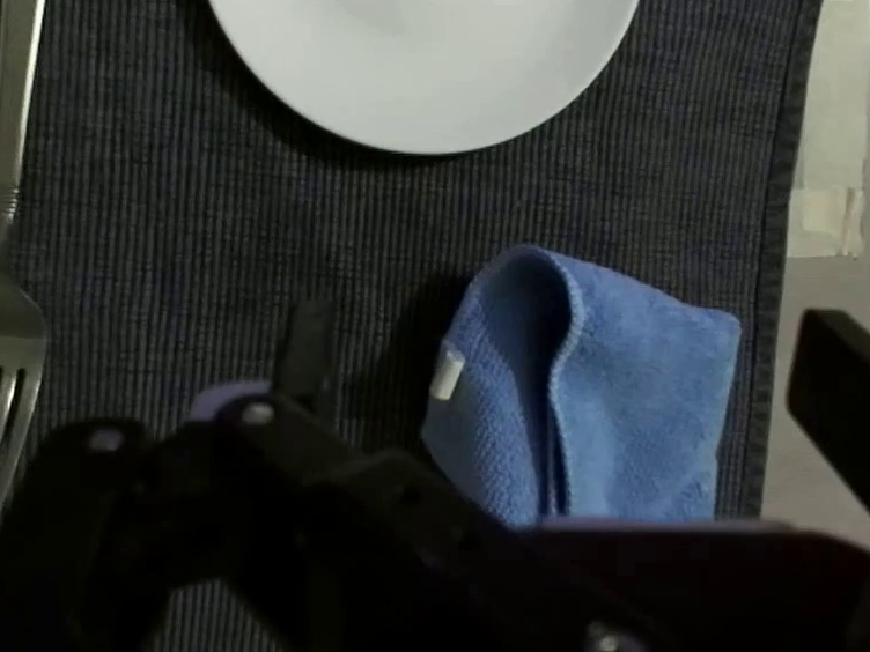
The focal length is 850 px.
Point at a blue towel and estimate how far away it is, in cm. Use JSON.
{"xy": [575, 424], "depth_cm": 24.0}
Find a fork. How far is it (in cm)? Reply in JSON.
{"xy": [4, 326], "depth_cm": 25.6}
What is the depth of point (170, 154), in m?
0.261
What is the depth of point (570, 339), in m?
0.230
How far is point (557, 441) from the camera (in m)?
0.238
